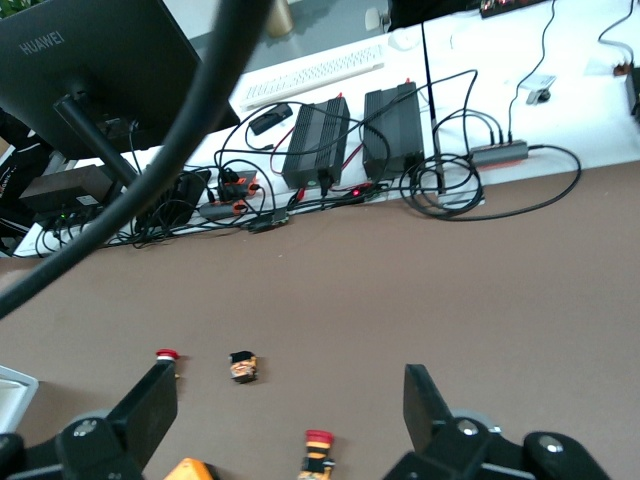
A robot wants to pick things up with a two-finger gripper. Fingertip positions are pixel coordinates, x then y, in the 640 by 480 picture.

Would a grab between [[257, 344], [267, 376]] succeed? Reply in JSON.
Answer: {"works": false, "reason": "slips"}

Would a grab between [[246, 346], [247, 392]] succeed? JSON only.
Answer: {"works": true}

